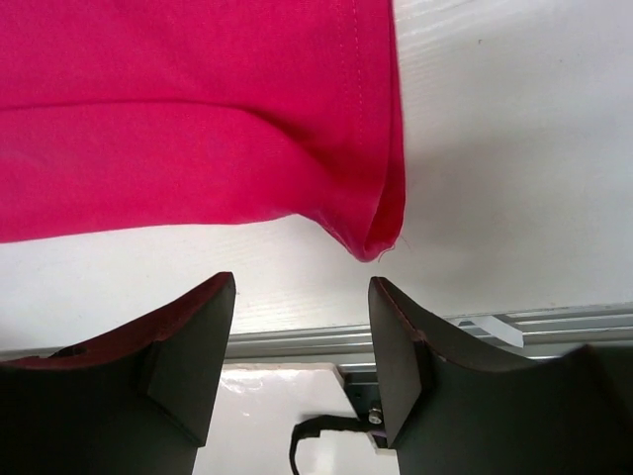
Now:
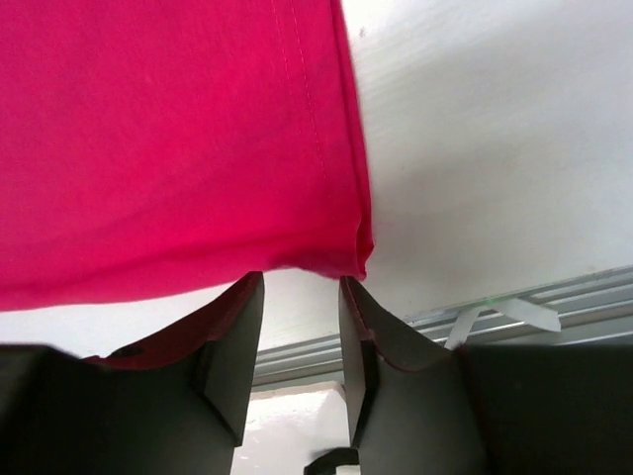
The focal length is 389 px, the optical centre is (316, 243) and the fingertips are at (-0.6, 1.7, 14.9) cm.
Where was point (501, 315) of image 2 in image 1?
[477, 327]
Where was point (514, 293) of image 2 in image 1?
[496, 313]
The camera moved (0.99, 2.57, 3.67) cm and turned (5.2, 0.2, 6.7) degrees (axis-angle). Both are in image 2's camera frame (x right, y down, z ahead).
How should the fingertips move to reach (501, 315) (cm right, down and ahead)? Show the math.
Match in image 1: (477, 327)
Lens distortion: small
Without the rotation = (477, 327) rotated by (-5.2, -0.2, -6.7) degrees = (490, 345)
Parallax in y = 345 - 315 = 30 px
Pixels from centre = 345 - 243 = 102 px
Depth = (focal length * move down - pixels from centre * move ahead) / parallax = (389 * 2.57 - 102 * 3.67) / 30 = (999.73 - 374.34) / 30 = 625.39 / 30 = 20.8 cm
Right of the camera ~ 10.1 cm
Down from the camera ~ 3.9 cm
Offset = (right, down, depth) - fingertips = (10.1, 3.9, 20.8) - (-0.6, 1.7, 14.9) = (10.7, 2.2, 5.9) cm
If I closed now, would that point be between the fingertips? no
